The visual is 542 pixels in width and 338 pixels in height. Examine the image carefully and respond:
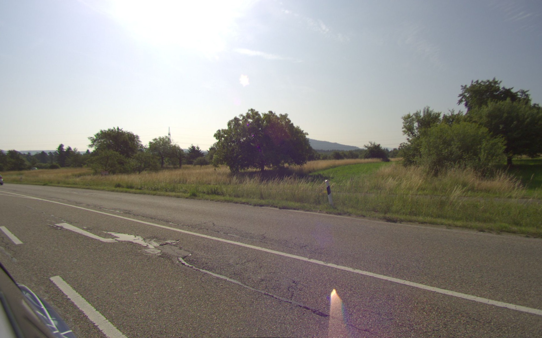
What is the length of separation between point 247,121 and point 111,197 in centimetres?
1886

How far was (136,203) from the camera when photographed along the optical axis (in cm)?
1248

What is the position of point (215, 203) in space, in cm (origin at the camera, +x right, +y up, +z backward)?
(-215, -144, -1173)

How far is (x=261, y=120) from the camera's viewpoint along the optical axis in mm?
31723

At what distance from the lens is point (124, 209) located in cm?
1062

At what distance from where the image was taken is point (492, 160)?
15.2 metres

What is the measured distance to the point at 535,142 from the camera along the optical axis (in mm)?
24239

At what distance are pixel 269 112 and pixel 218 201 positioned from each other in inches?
927

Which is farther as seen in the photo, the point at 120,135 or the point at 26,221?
the point at 120,135

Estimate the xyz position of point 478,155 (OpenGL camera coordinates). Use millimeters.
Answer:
(13574, 779, -18097)

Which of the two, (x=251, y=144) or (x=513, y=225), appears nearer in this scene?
(x=513, y=225)

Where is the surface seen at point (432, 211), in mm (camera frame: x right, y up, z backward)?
(5117, -1293, -8686)

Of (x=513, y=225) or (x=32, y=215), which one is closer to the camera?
(x=513, y=225)

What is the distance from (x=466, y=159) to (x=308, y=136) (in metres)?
16.7

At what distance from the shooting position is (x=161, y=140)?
6948cm

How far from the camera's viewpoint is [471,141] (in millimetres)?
17445

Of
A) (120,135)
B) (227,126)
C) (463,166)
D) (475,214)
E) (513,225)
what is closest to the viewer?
(513,225)

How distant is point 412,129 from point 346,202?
20610 millimetres

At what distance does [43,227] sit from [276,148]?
76.5 ft

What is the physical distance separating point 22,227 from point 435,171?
22.1 metres

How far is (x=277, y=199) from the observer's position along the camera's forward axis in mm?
12531

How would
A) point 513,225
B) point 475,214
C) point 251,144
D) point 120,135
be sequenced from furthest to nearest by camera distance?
point 120,135 → point 251,144 → point 475,214 → point 513,225

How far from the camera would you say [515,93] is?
33.5 meters
